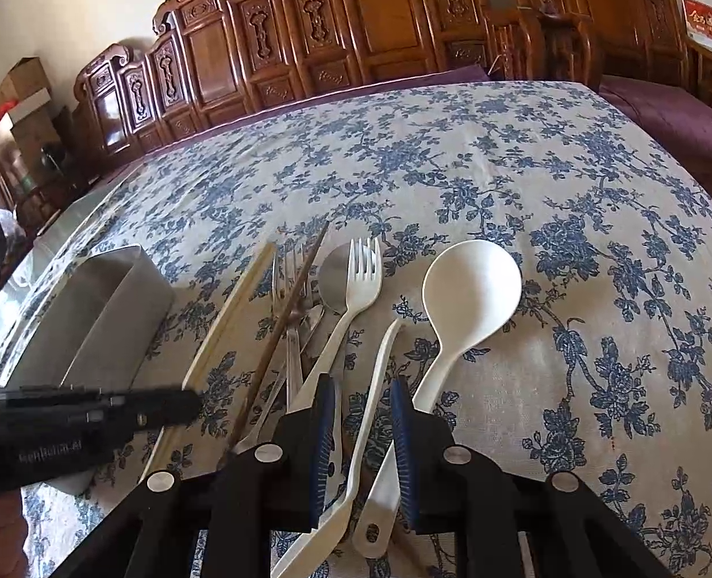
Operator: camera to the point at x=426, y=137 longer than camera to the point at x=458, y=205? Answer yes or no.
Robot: yes
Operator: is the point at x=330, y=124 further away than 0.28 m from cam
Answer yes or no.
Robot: yes
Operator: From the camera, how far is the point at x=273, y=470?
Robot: Approximately 0.072 m.
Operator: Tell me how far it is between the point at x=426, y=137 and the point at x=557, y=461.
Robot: Roughly 0.359 m.
